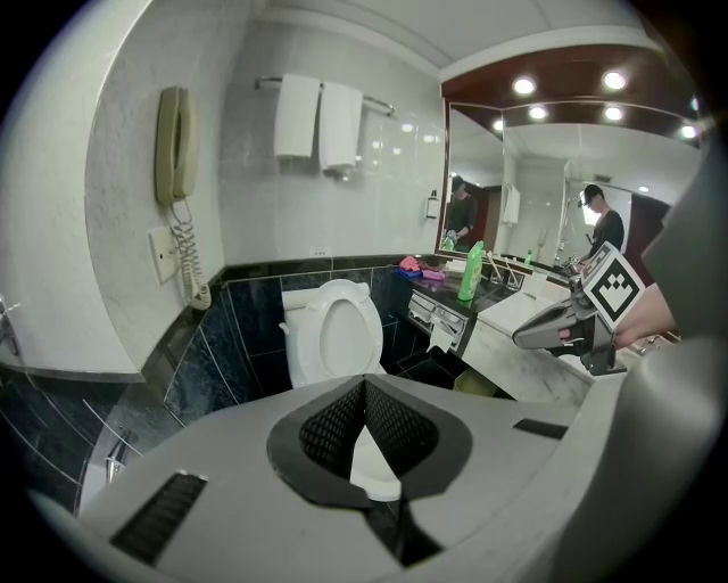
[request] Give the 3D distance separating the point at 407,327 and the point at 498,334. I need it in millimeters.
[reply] roughly 792 millimetres
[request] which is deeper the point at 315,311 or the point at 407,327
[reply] I think the point at 407,327.
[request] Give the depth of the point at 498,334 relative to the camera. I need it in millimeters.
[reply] 486 millimetres from the camera.
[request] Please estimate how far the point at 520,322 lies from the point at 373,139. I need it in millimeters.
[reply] I'd say 989 millimetres.
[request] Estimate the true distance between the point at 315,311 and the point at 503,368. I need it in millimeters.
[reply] About 695 millimetres.
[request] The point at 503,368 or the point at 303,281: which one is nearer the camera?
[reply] It looks like the point at 503,368 is nearer.
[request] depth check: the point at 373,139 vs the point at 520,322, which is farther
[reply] The point at 373,139 sits farther back.
